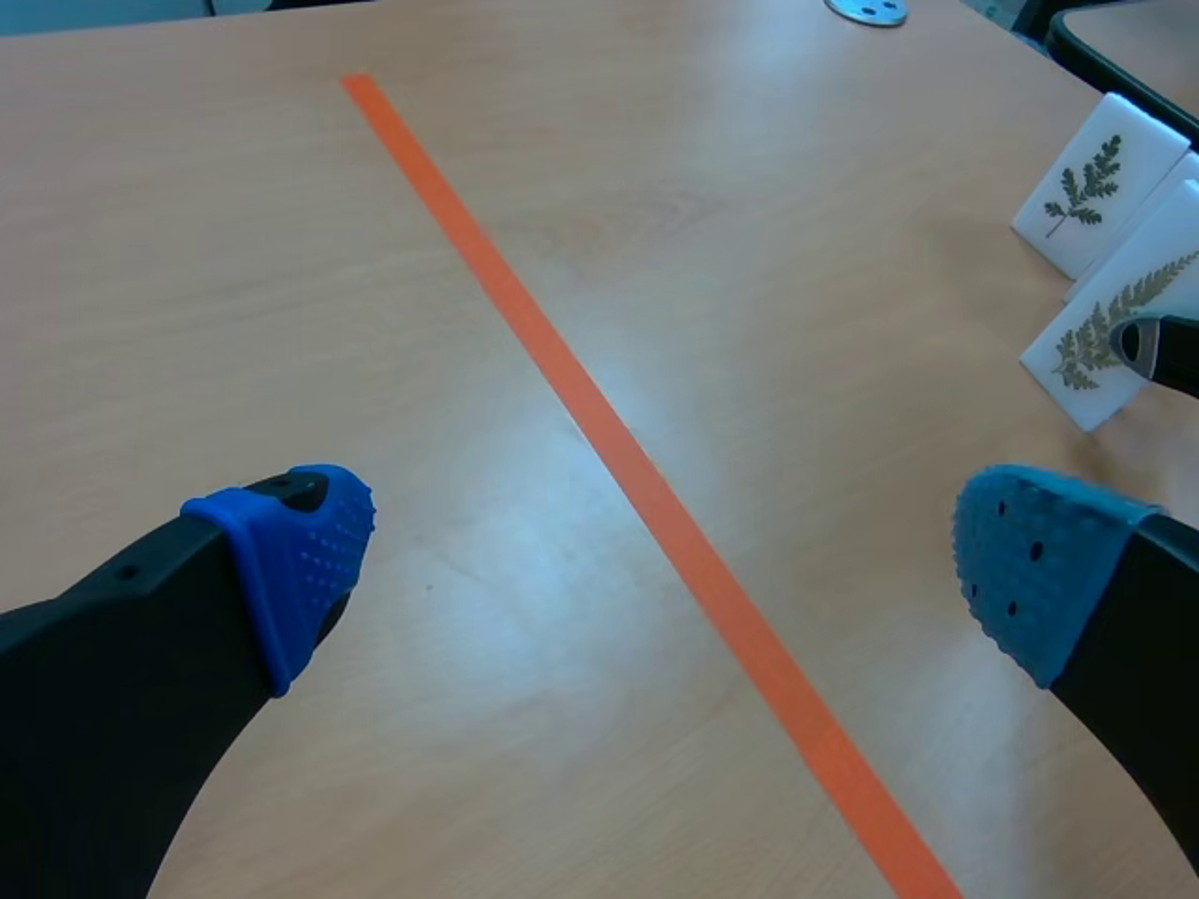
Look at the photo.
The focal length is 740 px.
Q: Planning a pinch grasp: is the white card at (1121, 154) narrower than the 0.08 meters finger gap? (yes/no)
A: yes
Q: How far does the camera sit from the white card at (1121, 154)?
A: The depth is 16.3 inches.
